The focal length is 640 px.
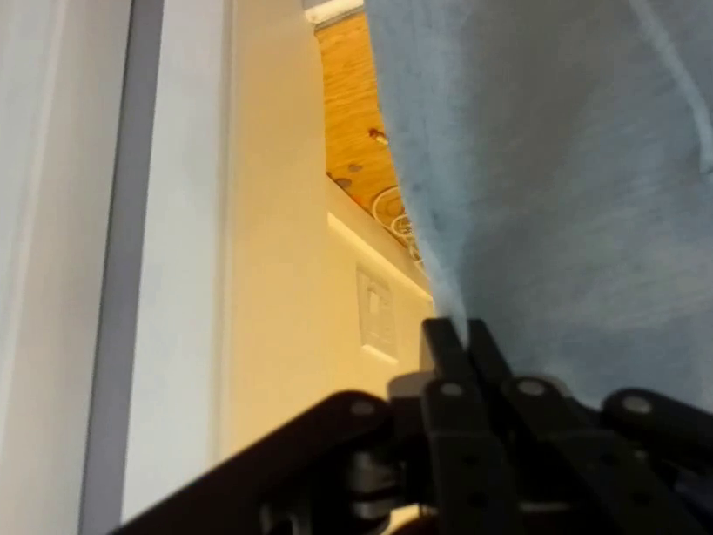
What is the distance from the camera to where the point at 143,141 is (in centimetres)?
49.0

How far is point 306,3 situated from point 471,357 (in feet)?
1.811

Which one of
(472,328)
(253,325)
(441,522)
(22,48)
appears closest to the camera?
(441,522)

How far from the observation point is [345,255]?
2.876 ft

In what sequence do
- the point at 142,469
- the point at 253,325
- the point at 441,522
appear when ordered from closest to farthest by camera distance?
the point at 441,522 → the point at 142,469 → the point at 253,325

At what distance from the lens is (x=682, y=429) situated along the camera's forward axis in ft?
0.370

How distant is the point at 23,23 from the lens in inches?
19.85

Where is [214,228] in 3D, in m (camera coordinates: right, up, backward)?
(-0.094, 0.026, -0.421)

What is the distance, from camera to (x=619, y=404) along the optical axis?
0.396ft

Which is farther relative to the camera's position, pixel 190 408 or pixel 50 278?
pixel 50 278

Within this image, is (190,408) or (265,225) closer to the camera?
(190,408)

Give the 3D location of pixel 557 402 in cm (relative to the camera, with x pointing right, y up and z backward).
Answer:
(3.8, -2.6, -12.3)

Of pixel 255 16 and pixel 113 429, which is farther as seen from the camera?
pixel 255 16

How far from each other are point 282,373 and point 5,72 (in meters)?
0.317

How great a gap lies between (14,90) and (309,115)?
24.0 centimetres

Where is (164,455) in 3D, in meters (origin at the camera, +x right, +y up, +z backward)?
(-0.113, -0.111, -0.370)

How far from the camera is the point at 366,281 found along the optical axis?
92.2 cm

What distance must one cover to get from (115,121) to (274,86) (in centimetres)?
13.2

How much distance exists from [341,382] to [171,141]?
16.98 inches

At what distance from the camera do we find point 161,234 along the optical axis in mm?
433

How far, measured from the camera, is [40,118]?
0.455m

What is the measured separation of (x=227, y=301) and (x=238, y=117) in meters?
0.145

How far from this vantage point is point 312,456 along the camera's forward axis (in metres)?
0.104
